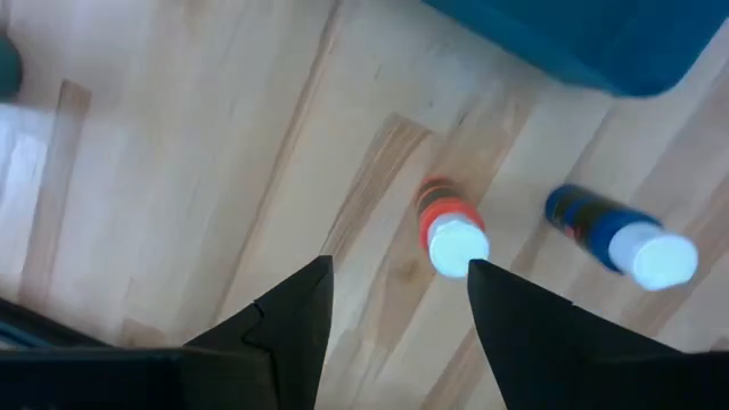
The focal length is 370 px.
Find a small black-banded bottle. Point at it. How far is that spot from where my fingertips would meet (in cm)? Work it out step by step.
Where the fingertips would meet: at (401, 273), depth: about 11.0 cm
Small black-banded bottle: at (619, 232), depth: about 18.2 cm
Forward = object depth - fingertip depth = 18.2 - 11.0 = 7.2 cm
Right of the fingertips: about 11.5 cm
Down from the fingertips: about -0.7 cm
Distance = sqrt(forward^2 + right^2 + down^2) = sqrt(7.2^2 + 11.5^2 + (-0.7)^2) = 13.6 cm
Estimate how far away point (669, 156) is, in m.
0.244
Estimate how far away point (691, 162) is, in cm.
24.4
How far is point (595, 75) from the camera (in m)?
0.176
